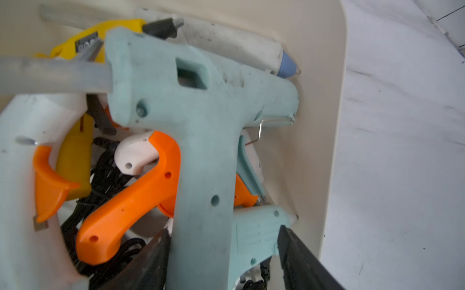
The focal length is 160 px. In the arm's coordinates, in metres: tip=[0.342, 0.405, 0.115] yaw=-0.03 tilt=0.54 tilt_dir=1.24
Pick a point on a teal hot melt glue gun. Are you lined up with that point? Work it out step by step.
Teal hot melt glue gun: at (201, 150)
Going straight down, the gripper lands at: (228, 237)
Offset right in the picture: about -0.016 m
Offset up in the picture: about 0.048 m
Picture right, in the arm's axes = (cos(yaw), sin(yaw)) = (cos(-0.03), sin(-0.03)) = (1.000, -0.030)
Picture up, in the arm's axes = (-sin(yaw), cos(yaw)) = (0.030, 1.000)
Move = offset right * picture right + offset up * picture up = -0.016 * (1.000, -0.030) + 0.048 * (0.030, 1.000) = (-0.015, 0.048) m
Target = tip + move = (0.342, 0.405) + (-0.015, 0.048) = (0.327, 0.453) m
Distance to move = sqrt((-0.015)^2 + 0.048^2) = 0.050 m
Lined up (within 0.02 m)? 0.050 >= 0.02, so no
